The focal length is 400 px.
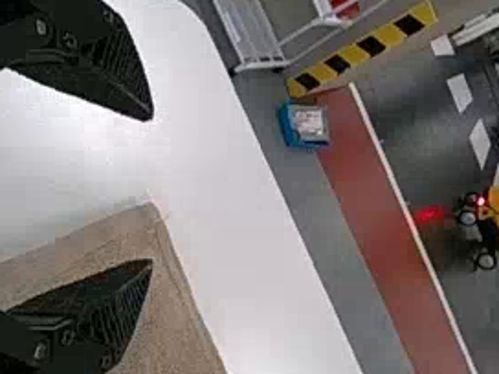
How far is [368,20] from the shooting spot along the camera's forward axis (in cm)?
174.1

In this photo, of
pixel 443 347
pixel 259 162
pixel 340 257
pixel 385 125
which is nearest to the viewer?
pixel 259 162

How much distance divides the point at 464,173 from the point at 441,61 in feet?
6.913

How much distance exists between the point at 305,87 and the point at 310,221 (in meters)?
0.716

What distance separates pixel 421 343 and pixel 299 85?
5.749 feet

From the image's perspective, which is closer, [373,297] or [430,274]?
[373,297]

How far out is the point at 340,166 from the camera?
231.0cm

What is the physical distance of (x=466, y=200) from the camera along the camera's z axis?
13.183 ft

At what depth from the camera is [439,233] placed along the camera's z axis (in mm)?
3328

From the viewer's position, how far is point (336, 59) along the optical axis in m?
1.906

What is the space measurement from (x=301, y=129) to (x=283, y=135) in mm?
94

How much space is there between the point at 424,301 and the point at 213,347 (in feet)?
9.013

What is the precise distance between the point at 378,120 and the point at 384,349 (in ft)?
5.816

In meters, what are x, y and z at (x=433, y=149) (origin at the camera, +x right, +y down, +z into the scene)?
(1.963, -0.402, 4.026)

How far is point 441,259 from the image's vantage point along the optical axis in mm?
3184

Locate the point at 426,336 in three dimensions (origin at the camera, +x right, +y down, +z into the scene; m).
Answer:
(1.157, 0.981, 2.466)

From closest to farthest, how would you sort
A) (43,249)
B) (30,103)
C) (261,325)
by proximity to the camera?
1. (43,249)
2. (30,103)
3. (261,325)

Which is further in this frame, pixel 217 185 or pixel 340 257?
pixel 340 257

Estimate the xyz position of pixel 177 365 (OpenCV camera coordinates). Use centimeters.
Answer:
(-4.5, 11.3, 25.5)

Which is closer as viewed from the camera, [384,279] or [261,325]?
[261,325]

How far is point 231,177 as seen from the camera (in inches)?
14.23

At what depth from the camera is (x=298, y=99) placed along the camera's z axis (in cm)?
222.3

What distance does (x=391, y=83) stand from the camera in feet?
11.849
